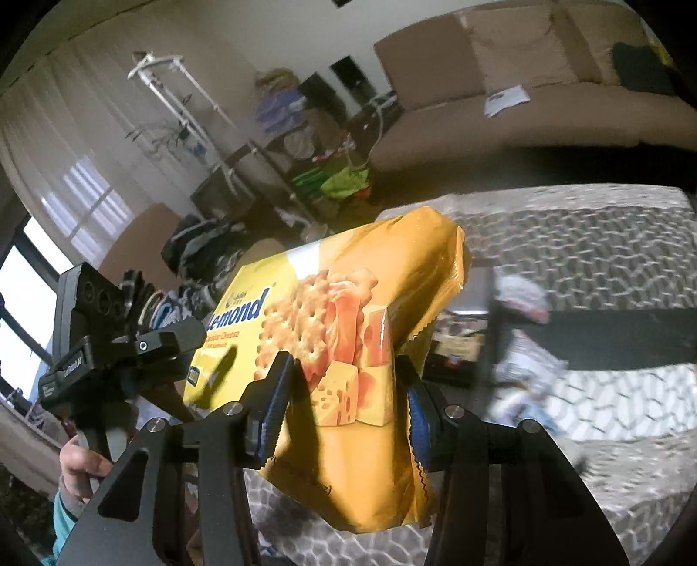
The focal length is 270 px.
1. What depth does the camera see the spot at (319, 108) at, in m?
about 1.556 meters
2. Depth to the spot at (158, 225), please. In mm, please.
about 1137 millimeters
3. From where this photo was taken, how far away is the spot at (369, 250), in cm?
about 12.7 centimeters
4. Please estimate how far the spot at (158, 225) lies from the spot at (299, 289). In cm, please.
about 140.2 centimeters
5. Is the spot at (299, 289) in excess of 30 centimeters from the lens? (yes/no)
no
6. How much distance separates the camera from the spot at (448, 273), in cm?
about 11.6 centimeters
